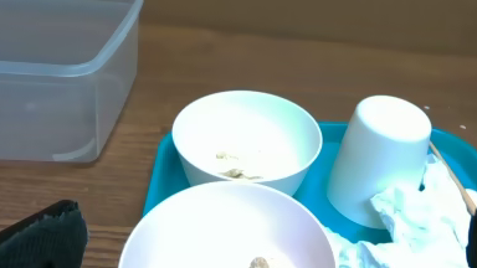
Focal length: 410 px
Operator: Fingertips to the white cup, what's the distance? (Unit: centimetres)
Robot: 20.7
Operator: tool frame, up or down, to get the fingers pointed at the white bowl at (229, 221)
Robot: down
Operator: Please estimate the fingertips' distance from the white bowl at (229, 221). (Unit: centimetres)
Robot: 17.3
